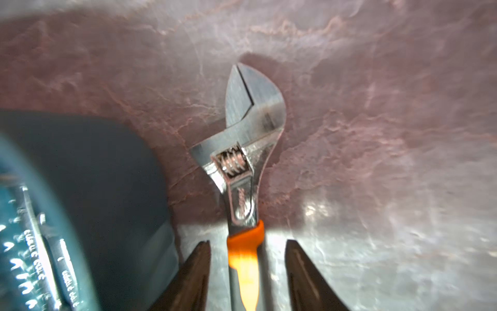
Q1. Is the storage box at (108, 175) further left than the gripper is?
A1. Yes

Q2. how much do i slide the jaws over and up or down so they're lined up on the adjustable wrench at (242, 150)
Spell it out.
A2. Left by zero centimetres and up by five centimetres

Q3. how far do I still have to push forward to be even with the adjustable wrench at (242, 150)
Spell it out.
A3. Two centimetres

